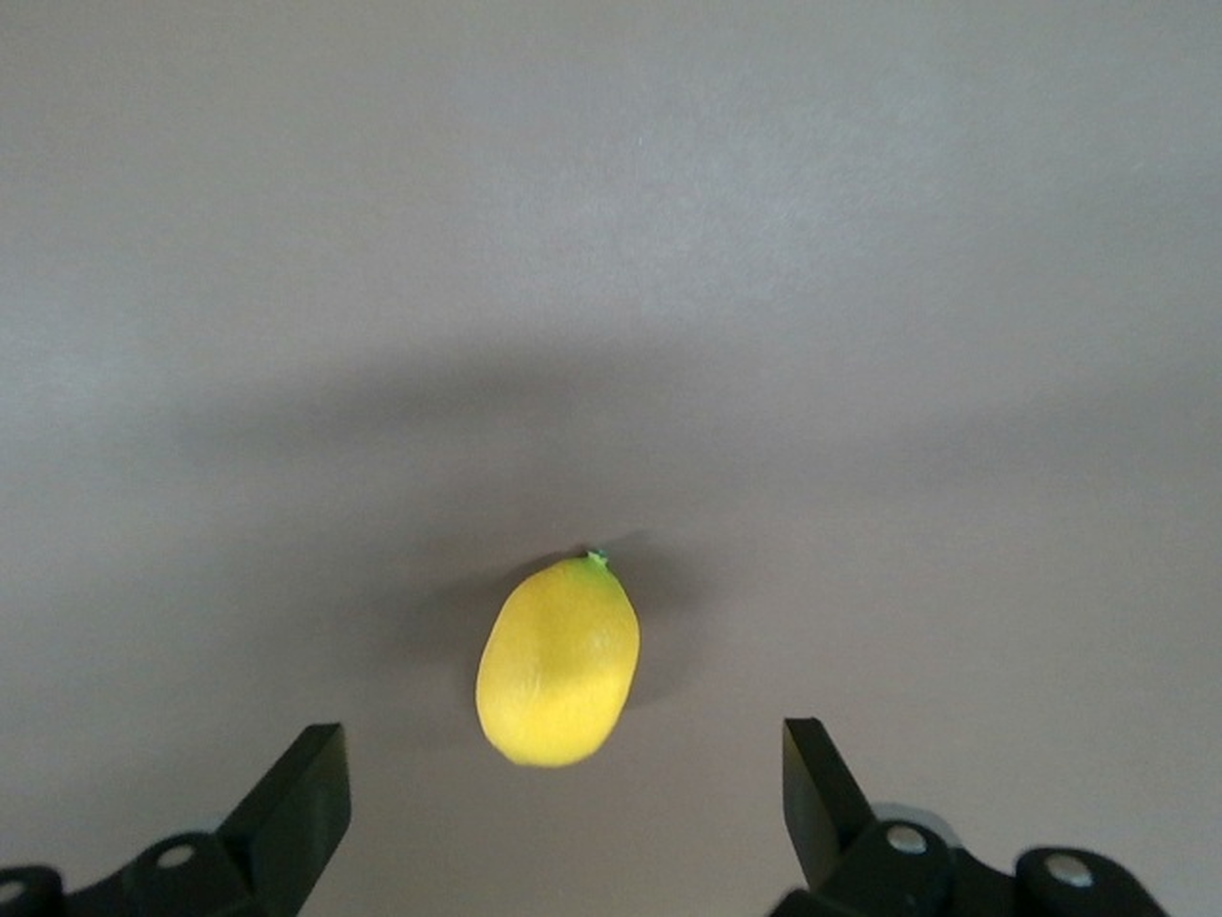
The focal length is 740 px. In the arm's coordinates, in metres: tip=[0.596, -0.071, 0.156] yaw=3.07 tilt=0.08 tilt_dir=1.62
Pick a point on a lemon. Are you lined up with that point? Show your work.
Lemon: at (558, 667)
Where the gripper would land: (583, 523)
Error right in the image ~ -0.010 m
Error up in the image ~ -0.044 m
Image right, in the arm's axes = (cos(yaw), sin(yaw)) = (cos(3.07), sin(3.07)) = (-0.997, 0.072)
Image up, in the arm's axes = (-sin(yaw), cos(yaw)) = (-0.072, -0.997)
Move = error right * image right + error up * image up = -0.010 * (-0.997, 0.072) + (-0.044) * (-0.072, -0.997) = (0.013, 0.043) m
New position = tip + move = (0.596, -0.071) + (0.013, 0.043) = (0.609, -0.028) m
Length of the move = sqrt(0.013**2 + 0.043**2) = 0.045 m
Lined up (within 0.02 m)? 0.045 >= 0.02, so no
